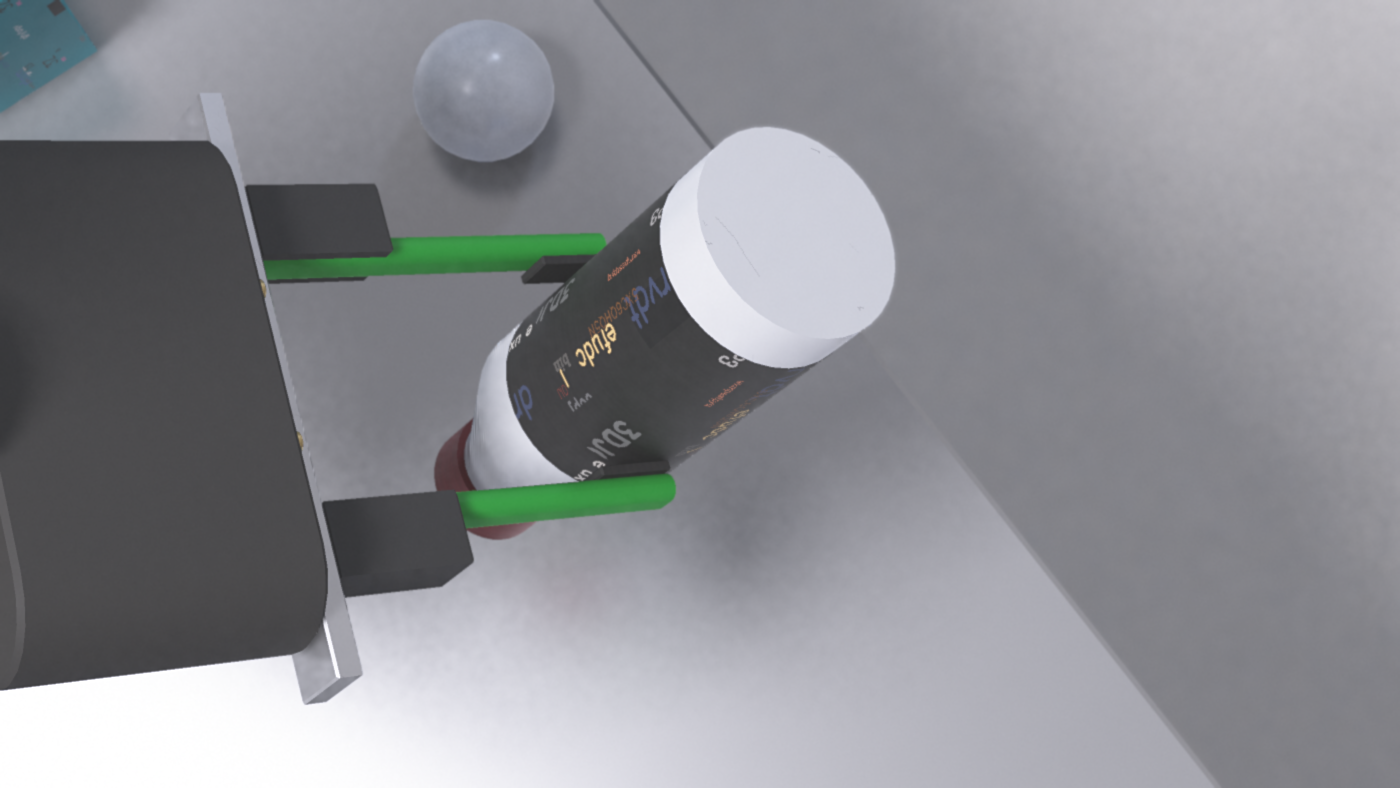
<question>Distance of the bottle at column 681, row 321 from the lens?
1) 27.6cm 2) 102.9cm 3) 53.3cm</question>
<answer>3</answer>
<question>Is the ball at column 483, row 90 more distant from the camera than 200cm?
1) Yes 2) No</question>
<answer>2</answer>
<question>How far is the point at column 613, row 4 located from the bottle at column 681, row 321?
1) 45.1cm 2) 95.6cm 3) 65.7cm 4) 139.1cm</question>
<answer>2</answer>
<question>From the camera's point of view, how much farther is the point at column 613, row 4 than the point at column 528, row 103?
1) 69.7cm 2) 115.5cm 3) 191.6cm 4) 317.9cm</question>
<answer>1</answer>
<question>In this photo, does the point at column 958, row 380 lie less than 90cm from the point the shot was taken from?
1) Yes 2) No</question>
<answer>2</answer>
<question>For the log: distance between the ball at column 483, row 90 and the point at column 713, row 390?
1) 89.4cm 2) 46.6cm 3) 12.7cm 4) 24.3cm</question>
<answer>4</answer>
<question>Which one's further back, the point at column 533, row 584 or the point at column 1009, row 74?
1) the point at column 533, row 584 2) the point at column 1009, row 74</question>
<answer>2</answer>
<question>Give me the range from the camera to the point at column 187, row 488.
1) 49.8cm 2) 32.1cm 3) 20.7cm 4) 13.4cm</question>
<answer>1</answer>
